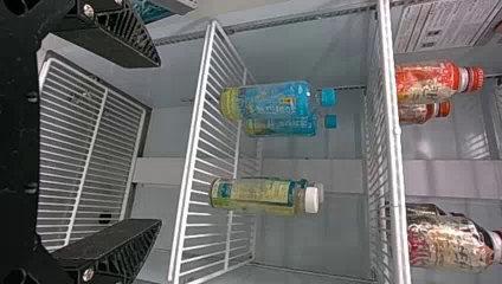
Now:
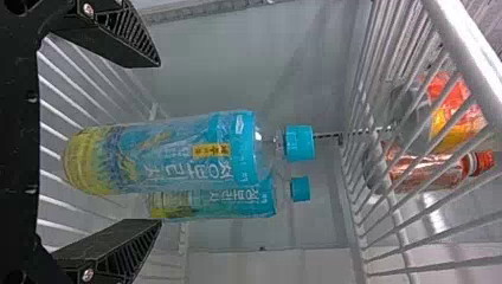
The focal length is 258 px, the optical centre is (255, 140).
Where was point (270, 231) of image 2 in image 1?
[313, 148]
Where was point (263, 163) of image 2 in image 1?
[310, 107]
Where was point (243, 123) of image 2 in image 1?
[301, 88]
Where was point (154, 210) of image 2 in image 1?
[248, 130]
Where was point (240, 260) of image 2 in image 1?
[293, 163]
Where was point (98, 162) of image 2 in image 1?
[236, 104]
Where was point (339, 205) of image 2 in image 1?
[359, 134]
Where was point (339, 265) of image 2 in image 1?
[353, 168]
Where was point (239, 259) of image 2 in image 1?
[293, 163]
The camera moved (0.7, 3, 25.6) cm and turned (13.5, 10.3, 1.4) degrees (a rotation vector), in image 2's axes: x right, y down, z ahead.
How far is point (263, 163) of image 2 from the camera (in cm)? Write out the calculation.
Match in image 1: (310, 107)
Lens distortion: small
Corrected for the turn = (310, 107) rotated by (-13.5, -10.3, -1.4) degrees = (262, 168)
Shift in y = 168 - 163 = 5 px, too small to triangulate
Estimated depth ≈ 21.5 cm
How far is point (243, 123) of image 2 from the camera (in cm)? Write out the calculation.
Match in image 1: (301, 88)
Lens distortion: small
Corrected for the turn = (301, 88) rotated by (-13.5, -10.3, -1.4) degrees = (253, 149)
Shift in y = 149 - 123 = 26 px
Pixels from centre = 149 - 140 = 9 px
Depth = (focal length * move down - pixels from centre * move ahead) / shift = (258 * 3 - 9 * 25.6) / 26 = (774 - 230.4) / 26 = 543.6 / 26 = 20.9 cm
